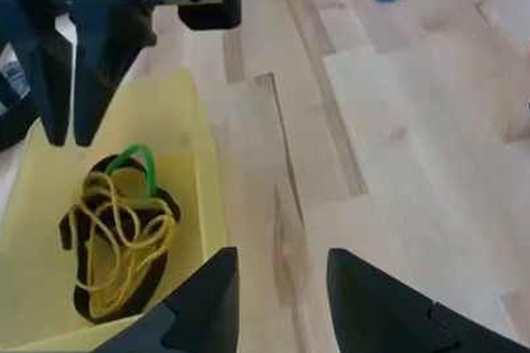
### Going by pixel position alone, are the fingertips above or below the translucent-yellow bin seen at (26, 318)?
above

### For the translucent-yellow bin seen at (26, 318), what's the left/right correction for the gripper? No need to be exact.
left by 13 cm

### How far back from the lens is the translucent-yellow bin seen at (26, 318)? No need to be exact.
23 cm

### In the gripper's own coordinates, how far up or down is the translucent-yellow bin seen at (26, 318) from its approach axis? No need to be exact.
down by 9 cm

